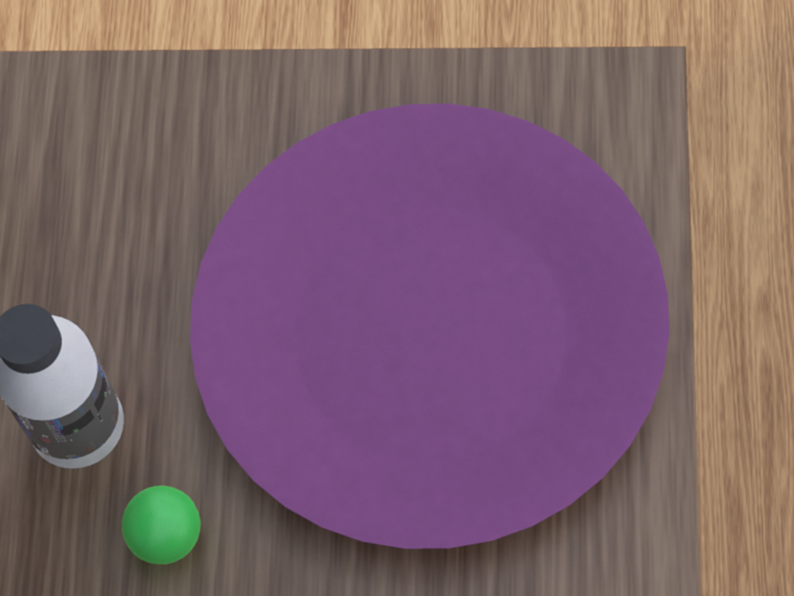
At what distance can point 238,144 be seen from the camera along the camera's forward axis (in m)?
1.198

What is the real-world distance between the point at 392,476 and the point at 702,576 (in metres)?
0.956

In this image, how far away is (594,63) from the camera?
1.204m

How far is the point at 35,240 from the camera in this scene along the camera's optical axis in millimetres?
1184

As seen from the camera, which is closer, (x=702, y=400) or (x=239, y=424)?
(x=239, y=424)

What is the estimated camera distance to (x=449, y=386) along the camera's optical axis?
113.4cm

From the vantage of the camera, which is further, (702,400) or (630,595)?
(702,400)

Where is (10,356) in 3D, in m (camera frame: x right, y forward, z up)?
(-0.178, 1.024, -0.027)

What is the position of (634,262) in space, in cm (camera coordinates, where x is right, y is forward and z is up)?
(12.2, 113.6, 1.8)

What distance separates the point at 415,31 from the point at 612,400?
3.879ft

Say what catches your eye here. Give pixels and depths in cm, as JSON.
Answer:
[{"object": "ball", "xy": [160, 524], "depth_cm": 107.9}]

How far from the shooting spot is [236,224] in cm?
115.5

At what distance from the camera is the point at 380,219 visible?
1172 mm

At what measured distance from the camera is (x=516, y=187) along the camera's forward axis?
116.6cm

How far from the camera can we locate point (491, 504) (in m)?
1.095

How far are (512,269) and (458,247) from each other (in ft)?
0.101

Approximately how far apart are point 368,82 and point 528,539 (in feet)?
0.891

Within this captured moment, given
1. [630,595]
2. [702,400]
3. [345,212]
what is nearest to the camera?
[630,595]
